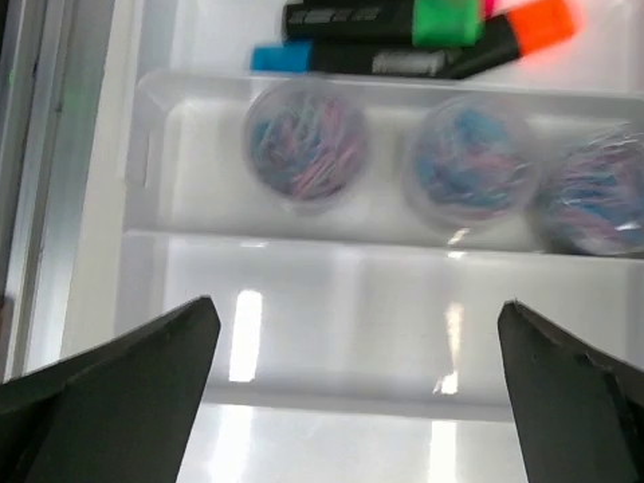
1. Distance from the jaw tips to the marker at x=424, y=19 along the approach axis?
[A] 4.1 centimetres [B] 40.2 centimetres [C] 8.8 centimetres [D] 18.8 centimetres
[D]
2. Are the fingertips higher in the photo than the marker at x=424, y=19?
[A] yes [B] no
[B]
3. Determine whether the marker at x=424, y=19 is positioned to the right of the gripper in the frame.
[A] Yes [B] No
[A]
